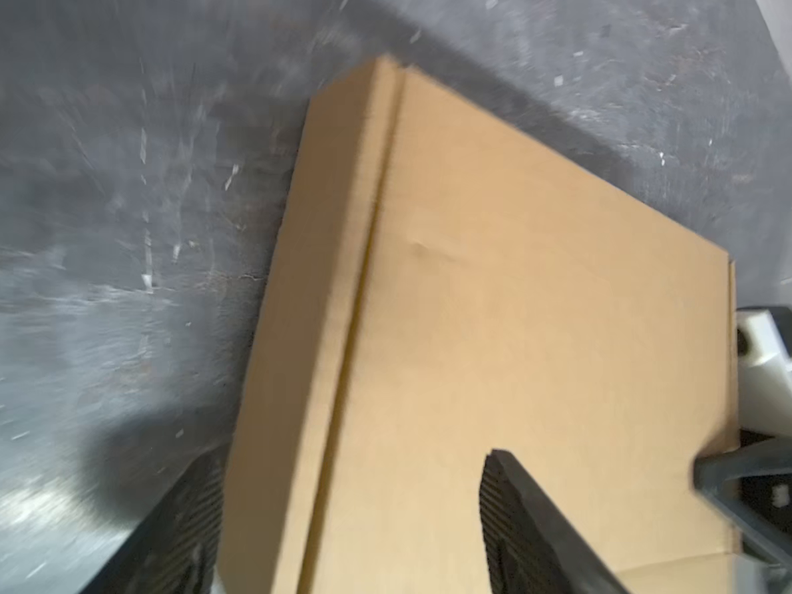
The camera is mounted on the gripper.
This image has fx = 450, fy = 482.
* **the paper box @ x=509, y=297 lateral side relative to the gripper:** right
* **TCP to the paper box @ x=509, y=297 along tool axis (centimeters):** 7
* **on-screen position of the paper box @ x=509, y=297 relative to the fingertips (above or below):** above
